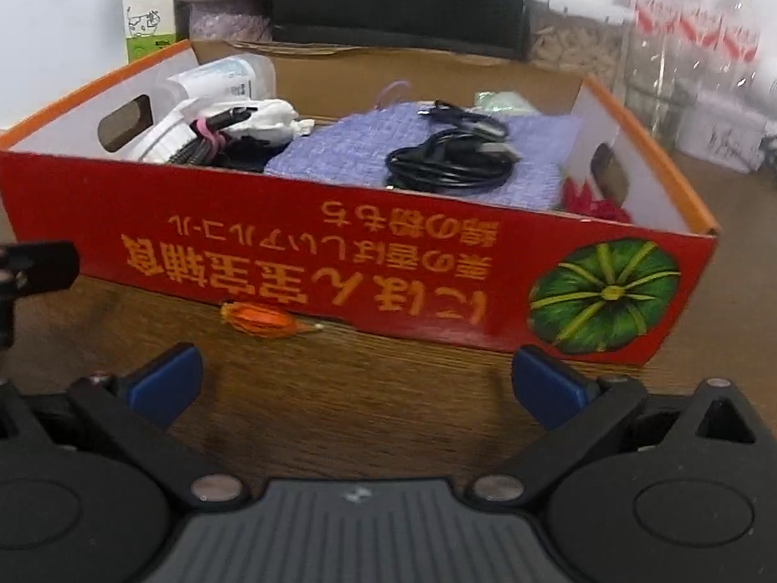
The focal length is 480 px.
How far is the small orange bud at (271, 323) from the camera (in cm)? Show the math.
Real size: about 3.8 cm
Endpoints: (220, 310), (308, 333)
Apparent size = sqrt((308 - 220)^2 + (333 - 310)^2) = 91 px
Depth = focal length * real size / apparent size = 480 * 3.8 / 91 = 20.0 cm
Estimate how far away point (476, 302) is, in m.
0.174
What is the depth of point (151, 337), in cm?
18.8
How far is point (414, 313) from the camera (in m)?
0.182
